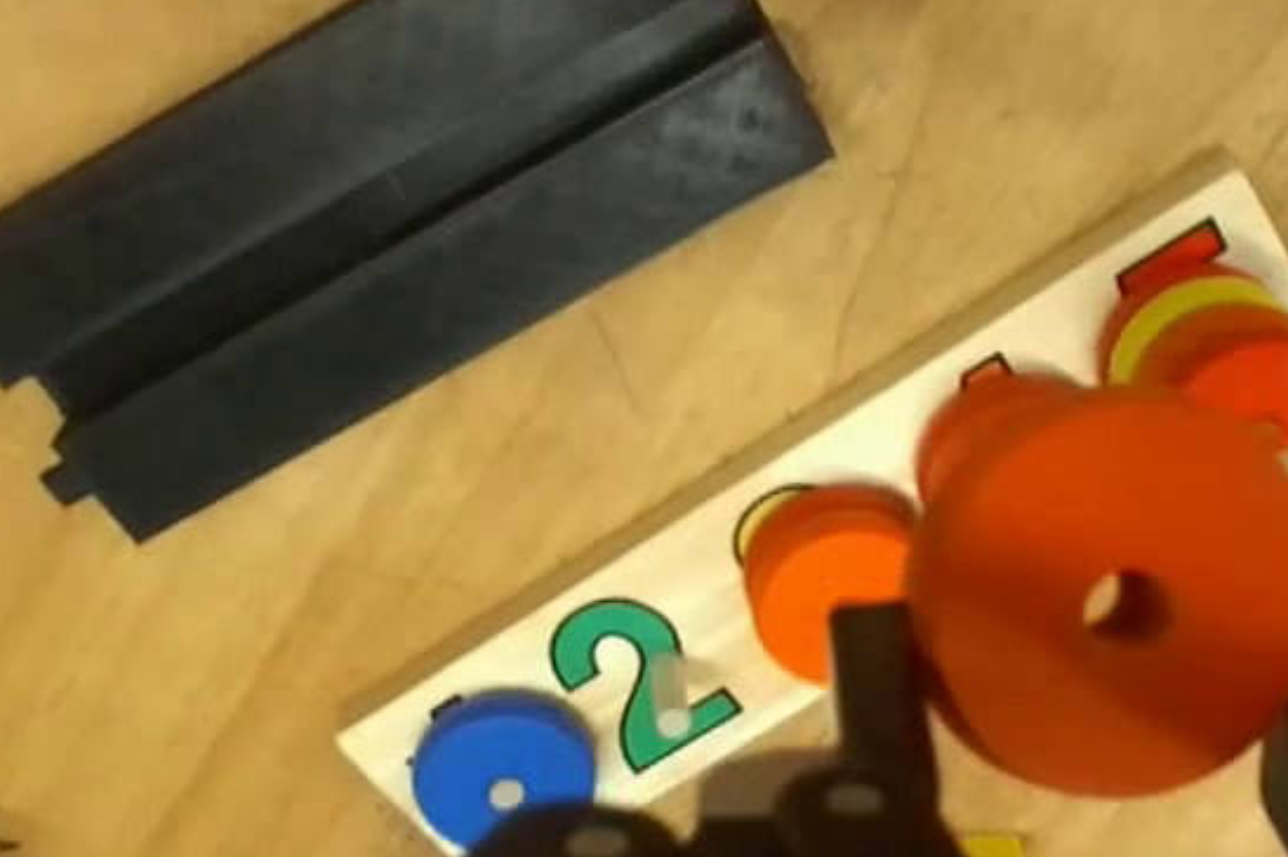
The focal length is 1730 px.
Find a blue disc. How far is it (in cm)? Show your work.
Position in the image: (505, 738)
Edge pixels: (414, 793), (587, 725)
Apparent size = √((587 - 414)² + (793 - 725)²) = 186 px
True size ≈ 3.7 cm
Distance from the camera = focal length × true size / apparent size = 1730 × 3.7 / 186 = 34.4 cm
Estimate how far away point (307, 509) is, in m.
0.340
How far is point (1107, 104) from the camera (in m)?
0.323
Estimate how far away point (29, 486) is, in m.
0.330
